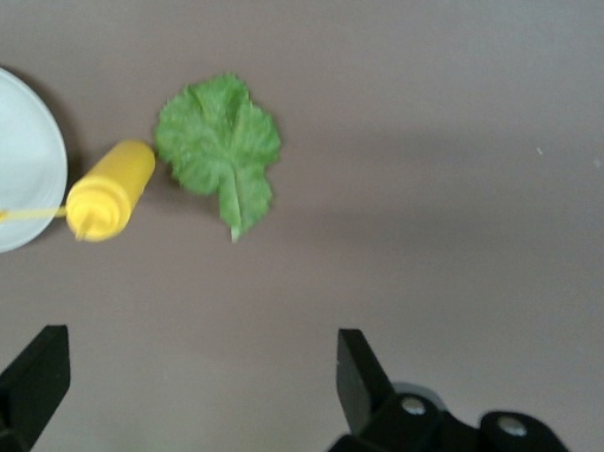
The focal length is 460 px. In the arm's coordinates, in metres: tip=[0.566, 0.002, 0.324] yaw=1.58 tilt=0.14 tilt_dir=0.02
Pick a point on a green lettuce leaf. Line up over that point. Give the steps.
Green lettuce leaf: pixel (217, 140)
Where the gripper would land: (222, 155)
Offset right in the image ~ -0.005 m
Offset up in the image ~ 0.014 m
Image right, in the arm's axes = (cos(yaw), sin(yaw)) = (cos(1.58), sin(1.58)) = (-0.009, 1.000)
Image up, in the arm's axes = (-sin(yaw), cos(yaw)) = (-1.000, -0.009)
Move = offset right * image right + offset up * image up = -0.005 * (-0.009, 1.000) + 0.014 * (-1.000, -0.009) = (-0.014, -0.005) m
Goal = tip + move = (0.566, 0.002) + (-0.014, -0.005) = (0.552, -0.003) m
Distance to move = sqrt((-0.014)**2 + (-0.005)**2) = 0.015 m
Lined up already (within 0.02 m)? 0.015 < 0.02, so yes
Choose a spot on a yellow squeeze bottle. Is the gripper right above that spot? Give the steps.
Yellow squeeze bottle: pixel (101, 200)
Where the gripper would land: (222, 155)
Offset right in the image ~ -0.084 m
Offset up in the image ~ -0.002 m
Image right, in the arm's axes = (cos(yaw), sin(yaw)) = (cos(1.58), sin(1.58)) = (-0.009, 1.000)
Image up, in the arm's axes = (-sin(yaw), cos(yaw)) = (-1.000, -0.009)
Move = offset right * image right + offset up * image up = -0.084 * (-0.009, 1.000) + (-0.002) * (-1.000, -0.009) = (0.003, -0.084) m
Goal = tip + move = (0.566, 0.002) + (0.003, -0.084) = (0.569, -0.082) m
Distance to move = sqrt(0.003**2 + (-0.084)**2) = 0.084 m
Lined up (within 0.02 m)? 0.084 >= 0.02, so no
